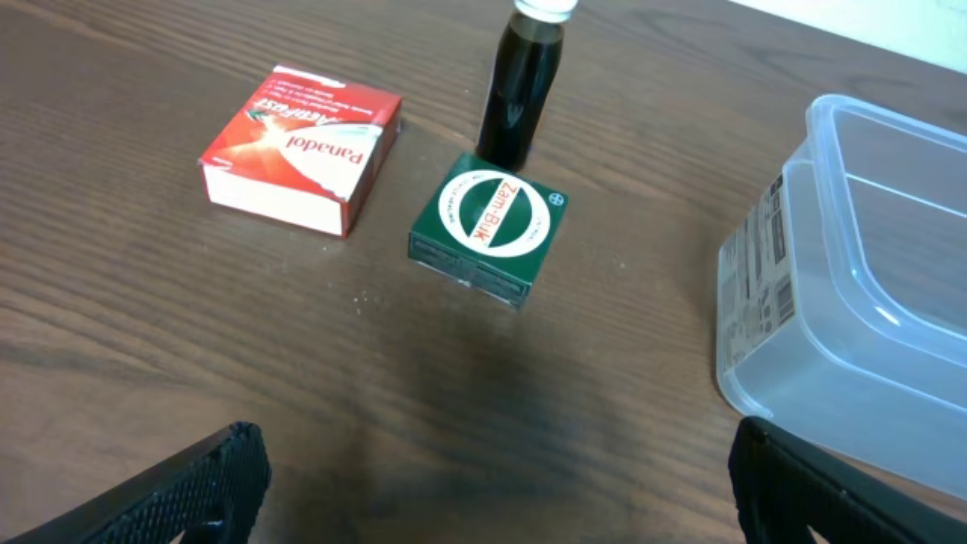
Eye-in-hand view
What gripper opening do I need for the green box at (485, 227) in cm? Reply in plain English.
Around 6.2cm across.

